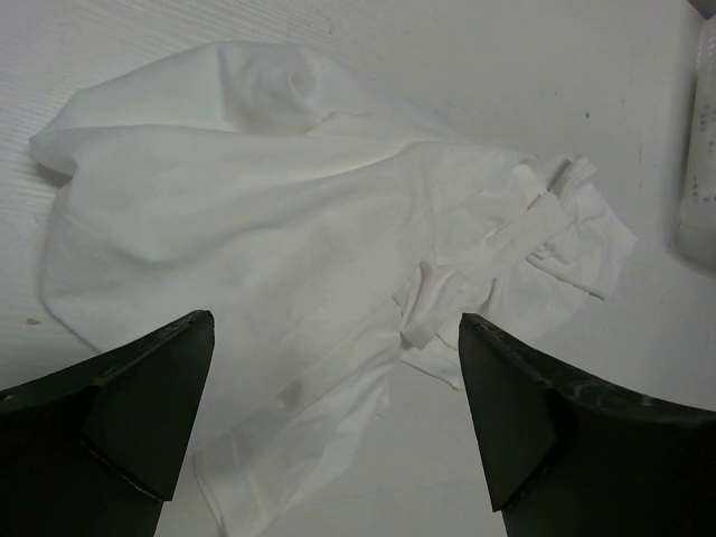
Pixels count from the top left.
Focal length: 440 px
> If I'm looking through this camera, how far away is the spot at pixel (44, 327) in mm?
240 mm
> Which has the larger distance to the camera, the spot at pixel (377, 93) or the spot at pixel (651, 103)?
the spot at pixel (651, 103)
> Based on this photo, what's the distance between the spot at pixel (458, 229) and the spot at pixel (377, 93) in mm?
127 mm
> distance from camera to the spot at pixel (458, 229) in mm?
366 mm
